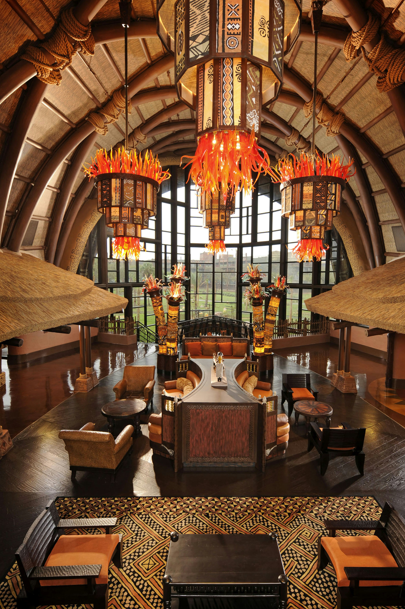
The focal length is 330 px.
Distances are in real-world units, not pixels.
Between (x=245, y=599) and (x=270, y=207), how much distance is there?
16.9 m

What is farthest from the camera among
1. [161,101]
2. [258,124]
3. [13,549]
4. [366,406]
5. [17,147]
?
[161,101]

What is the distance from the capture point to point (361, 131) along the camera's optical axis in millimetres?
7491

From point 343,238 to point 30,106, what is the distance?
997 centimetres

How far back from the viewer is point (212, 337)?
416 inches

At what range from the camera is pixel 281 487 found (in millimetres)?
4888

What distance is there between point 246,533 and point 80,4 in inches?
272

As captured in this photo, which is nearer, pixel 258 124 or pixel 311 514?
pixel 258 124

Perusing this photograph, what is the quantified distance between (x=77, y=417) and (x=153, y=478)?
9.34 feet

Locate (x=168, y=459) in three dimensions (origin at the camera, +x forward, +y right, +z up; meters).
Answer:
(5.72, -0.57, -2.67)

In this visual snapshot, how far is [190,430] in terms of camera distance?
17.7ft

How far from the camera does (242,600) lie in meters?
3.09

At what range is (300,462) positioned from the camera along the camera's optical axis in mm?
5553

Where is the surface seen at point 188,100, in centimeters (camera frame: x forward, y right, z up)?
(202, -8, 126)

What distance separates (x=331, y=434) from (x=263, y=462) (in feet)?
3.83

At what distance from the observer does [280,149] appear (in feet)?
48.5

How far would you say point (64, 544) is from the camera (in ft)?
10.9

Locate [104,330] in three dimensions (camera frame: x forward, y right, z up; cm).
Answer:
(1493, -437, -117)

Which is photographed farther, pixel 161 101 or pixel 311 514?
pixel 161 101

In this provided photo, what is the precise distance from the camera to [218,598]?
2.98 m

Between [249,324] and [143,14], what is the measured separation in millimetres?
11225

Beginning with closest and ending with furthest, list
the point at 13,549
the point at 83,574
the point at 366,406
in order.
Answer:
the point at 83,574
the point at 13,549
the point at 366,406

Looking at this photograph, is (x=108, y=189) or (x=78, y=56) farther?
(x=78, y=56)
